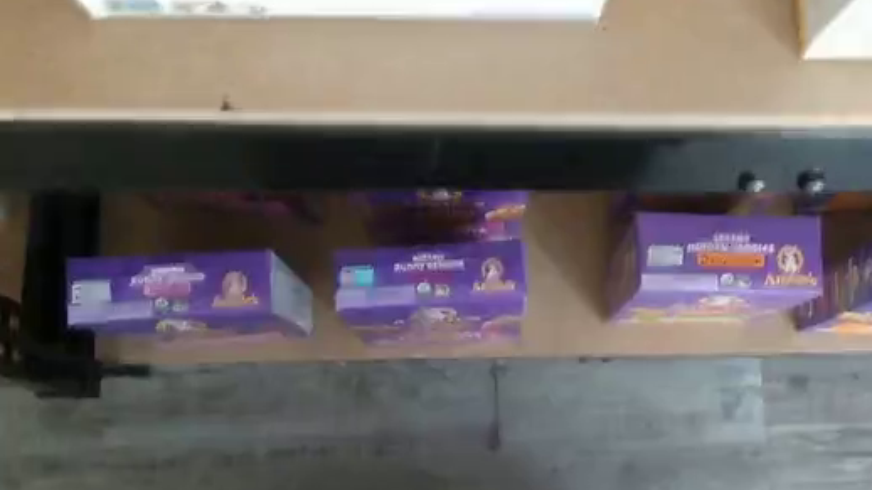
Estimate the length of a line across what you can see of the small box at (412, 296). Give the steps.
Real size ≈ 13.7 cm
Edges: (335, 301), (525, 289)
Apparent size = √((525 - 335)² + (301 - 289)²) = 190 px
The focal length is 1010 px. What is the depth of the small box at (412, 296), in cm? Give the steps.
Depth = focal length × real size / apparent size = 1010 × 13.7 / 190 = 72.8 cm
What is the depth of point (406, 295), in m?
0.733
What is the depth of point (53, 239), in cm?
87.6
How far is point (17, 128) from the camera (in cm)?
29.3
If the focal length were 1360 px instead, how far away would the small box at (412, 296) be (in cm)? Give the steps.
Depth = focal length × real size / apparent size = 1360 × 13.7 / 190 = 98.1 cm
